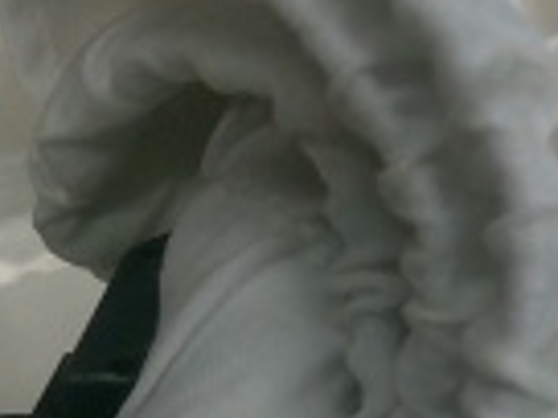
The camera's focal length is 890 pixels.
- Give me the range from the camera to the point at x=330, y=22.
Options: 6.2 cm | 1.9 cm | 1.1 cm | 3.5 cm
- 6.2 cm
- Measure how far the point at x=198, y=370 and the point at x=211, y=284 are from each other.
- 0.8 cm
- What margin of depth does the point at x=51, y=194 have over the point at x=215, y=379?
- 2.4 cm
